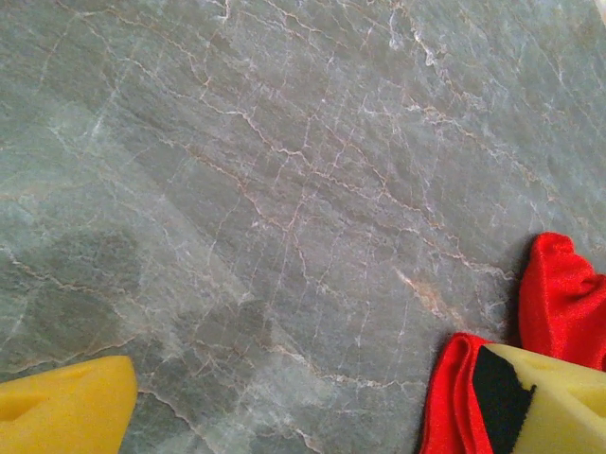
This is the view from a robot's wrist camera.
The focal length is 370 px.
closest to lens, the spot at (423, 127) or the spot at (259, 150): the spot at (259, 150)
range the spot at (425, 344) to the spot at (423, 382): 17 mm
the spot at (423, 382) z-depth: 171 mm
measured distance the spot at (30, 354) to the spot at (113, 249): 35 mm
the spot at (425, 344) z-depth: 174 mm
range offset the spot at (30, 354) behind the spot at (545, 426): 34 mm
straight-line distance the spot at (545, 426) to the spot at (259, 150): 116 mm
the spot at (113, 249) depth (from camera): 114 mm
